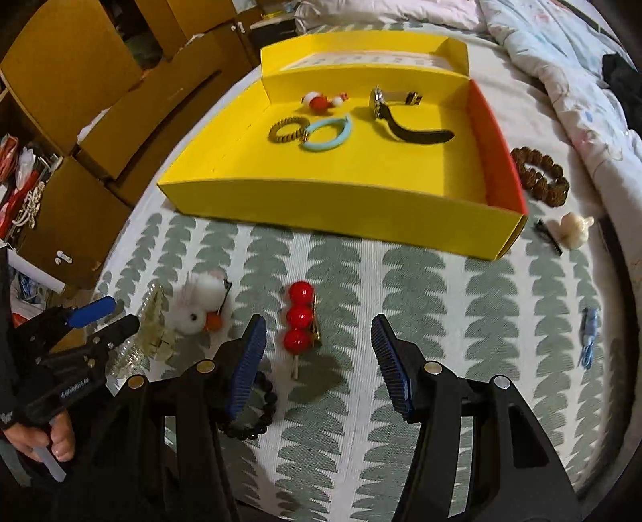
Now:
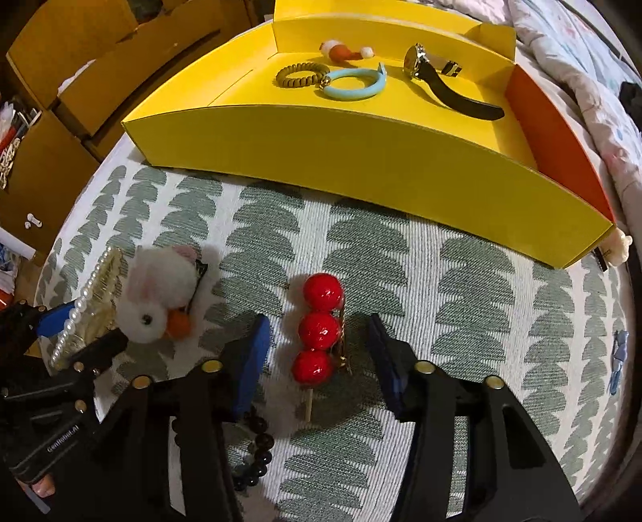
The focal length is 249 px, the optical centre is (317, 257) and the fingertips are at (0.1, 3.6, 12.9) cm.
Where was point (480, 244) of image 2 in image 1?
[414, 250]
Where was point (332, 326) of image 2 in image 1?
[308, 313]
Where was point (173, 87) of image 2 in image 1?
[192, 150]
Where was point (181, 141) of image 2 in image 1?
[205, 199]
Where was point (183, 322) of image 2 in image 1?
[216, 321]
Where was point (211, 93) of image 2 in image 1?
[221, 150]
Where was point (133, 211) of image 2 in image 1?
[173, 248]
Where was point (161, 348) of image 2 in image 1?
[200, 341]
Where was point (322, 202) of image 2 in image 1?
[305, 234]
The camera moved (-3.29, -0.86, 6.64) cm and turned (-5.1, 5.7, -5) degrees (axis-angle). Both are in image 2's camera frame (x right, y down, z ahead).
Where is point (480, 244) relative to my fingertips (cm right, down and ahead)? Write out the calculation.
Same point in image 1: (414, 250)
Lens distortion: too large to triangulate
Depth: about 11.4 cm
Right of the camera: about 8.9 cm
Down from the camera: about -0.7 cm
Offset = (right, down, depth) - fingertips = (8.9, -0.7, 11.4) - (0.1, 3.6, 12.9) = (8.8, -4.3, -1.5) cm
Is that point where the fingertips would close? no
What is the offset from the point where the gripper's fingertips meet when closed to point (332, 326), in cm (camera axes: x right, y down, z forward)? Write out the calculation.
Same point in image 1: (308, 313)
Lens distortion: small
With the camera's turn undone = (308, 313) rotated by (5.1, -5.7, 5) degrees = (280, 288)
Disparity in x = 280 - 332 = -52 px
Pixels from centre = 280 - 317 = -37 px
Depth = (focal length * move right - pixels from centre * move ahead) / disparity = (249 * (-3.29) - (-37) * 6.64) / (-52) = (-819.21 - (-245.68)) / (-52) = -573.53 / (-52) = 11.0 cm
Right of the camera = (x - centre x) * depth / focal length = (332 - 317) * 11.0 / 249 = 0.7 cm
Down from the camera = (y - centre y) * depth / focal length = (326 - 257) * 11.0 / 249 = 3.0 cm
Offset = (right, down, depth) - fingertips = (0.7, 3.0, 11.0) - (0.1, 3.6, 12.9) = (0.6, -0.6, -1.9) cm
Is that point where the fingertips would close? maybe
